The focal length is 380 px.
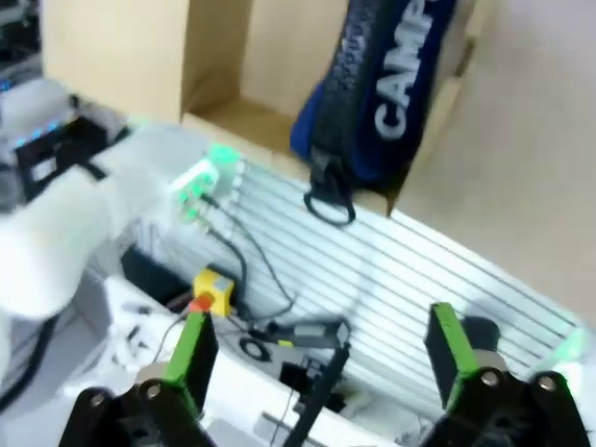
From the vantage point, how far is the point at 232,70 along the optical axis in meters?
0.314

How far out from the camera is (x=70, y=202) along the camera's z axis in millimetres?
404

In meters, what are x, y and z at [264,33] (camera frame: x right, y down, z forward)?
(-0.029, -0.164, 0.299)

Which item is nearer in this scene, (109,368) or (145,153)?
(145,153)

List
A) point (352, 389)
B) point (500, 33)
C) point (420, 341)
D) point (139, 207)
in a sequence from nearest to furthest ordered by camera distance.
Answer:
point (500, 33)
point (139, 207)
point (420, 341)
point (352, 389)

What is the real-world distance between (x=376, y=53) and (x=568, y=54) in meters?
0.160

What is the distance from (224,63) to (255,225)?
0.368 m

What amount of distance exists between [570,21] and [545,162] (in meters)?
0.114

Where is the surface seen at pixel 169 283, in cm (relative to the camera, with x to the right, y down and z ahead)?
(-30.9, 14.5, 86.9)

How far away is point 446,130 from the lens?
11.16 inches

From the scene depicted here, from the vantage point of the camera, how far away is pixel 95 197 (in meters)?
0.438

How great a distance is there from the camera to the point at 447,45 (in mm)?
242

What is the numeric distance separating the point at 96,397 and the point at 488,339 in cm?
54.7

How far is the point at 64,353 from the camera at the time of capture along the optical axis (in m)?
2.464

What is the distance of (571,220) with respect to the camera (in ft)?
0.867

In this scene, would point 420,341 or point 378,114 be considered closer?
point 378,114

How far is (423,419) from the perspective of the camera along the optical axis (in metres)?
0.717

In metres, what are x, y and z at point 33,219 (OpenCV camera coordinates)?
(-0.293, -0.004, 0.350)

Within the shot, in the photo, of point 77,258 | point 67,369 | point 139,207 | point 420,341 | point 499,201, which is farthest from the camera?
point 67,369

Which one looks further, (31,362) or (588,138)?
(31,362)

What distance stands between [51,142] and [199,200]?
1.702 m

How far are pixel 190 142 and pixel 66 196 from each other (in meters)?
0.224

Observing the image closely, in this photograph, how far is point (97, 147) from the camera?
1929 millimetres
